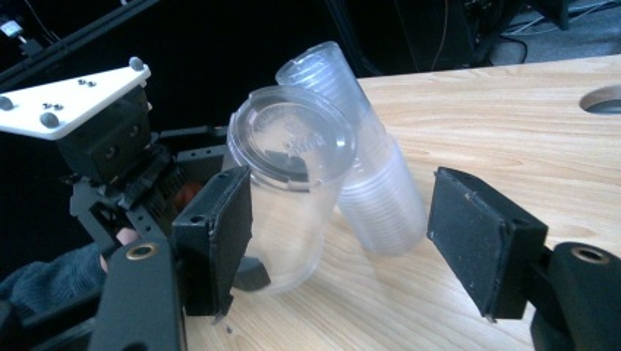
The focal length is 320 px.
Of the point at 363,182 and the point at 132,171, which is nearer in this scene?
the point at 132,171

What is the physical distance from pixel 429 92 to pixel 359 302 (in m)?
0.344

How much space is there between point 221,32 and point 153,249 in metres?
1.307

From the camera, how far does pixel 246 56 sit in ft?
4.256

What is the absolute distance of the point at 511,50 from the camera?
63.79 inches

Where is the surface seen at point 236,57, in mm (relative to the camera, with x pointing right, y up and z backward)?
(-294, 471, -1274)

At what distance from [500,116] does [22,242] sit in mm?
1219

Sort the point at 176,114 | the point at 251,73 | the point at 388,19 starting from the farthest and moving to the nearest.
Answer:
1. the point at 388,19
2. the point at 251,73
3. the point at 176,114

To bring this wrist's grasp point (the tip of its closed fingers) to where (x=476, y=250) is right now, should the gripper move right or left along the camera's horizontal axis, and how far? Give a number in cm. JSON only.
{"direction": "right", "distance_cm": 3.2}

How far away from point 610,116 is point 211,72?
1.195m

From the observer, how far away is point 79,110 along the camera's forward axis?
0.487 ft

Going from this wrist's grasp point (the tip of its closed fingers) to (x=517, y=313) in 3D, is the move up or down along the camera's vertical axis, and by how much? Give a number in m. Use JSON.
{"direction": "down", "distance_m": 0.025}

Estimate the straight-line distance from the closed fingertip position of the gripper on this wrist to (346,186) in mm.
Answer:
137

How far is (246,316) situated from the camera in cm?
31.9

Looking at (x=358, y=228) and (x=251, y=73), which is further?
(x=251, y=73)

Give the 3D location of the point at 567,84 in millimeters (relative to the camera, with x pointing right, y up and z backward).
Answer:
(287, 102, -352)

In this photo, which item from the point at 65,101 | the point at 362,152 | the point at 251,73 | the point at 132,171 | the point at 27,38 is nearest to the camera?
the point at 65,101

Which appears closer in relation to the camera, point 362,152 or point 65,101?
point 65,101

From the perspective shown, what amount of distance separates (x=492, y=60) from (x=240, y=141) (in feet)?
6.209

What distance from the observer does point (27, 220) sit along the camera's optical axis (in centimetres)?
91.2

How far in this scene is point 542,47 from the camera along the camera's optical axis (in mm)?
1516

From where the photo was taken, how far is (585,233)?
228mm

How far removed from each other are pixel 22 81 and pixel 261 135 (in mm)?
1123

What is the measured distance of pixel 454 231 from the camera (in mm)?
88

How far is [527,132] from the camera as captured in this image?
0.326m

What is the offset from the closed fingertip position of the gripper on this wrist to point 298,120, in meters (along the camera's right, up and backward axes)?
(-0.014, 0.029, -0.017)

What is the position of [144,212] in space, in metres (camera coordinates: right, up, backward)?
(-0.091, -0.021, -0.174)
